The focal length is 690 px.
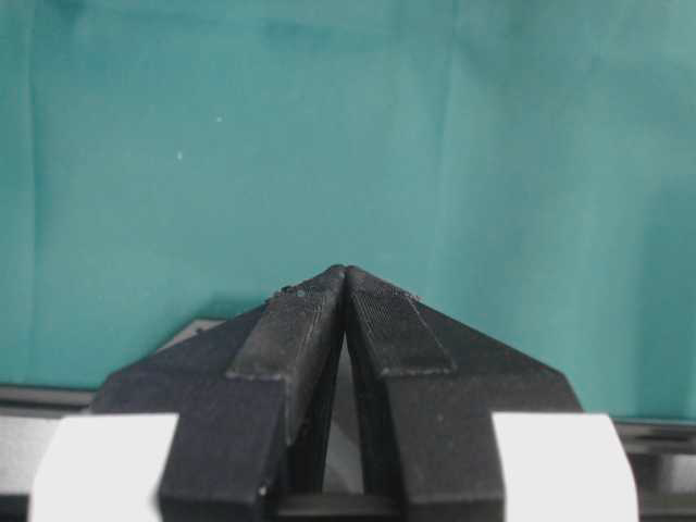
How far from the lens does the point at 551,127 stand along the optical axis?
44.1 cm

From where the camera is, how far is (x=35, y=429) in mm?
454

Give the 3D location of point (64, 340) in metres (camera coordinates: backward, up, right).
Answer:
(-0.444, -0.054, -0.174)

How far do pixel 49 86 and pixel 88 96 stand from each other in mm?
24

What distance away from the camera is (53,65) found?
414mm

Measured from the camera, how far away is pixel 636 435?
1.549 ft

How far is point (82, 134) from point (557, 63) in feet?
0.978

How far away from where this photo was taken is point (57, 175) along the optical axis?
425 mm

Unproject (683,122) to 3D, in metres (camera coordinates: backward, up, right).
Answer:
(-0.446, 0.087, 0.226)

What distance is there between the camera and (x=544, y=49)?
432 millimetres

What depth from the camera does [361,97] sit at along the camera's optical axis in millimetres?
429

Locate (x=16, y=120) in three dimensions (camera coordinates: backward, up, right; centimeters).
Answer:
(-41.8, 8.3, -19.3)

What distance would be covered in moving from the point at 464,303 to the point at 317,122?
15.3 centimetres

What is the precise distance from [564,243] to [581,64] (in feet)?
0.374

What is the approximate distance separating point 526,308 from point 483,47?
0.562 feet

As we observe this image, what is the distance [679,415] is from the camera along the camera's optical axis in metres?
0.483

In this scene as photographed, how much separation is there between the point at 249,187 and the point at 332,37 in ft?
0.344

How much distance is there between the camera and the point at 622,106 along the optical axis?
1.449 ft
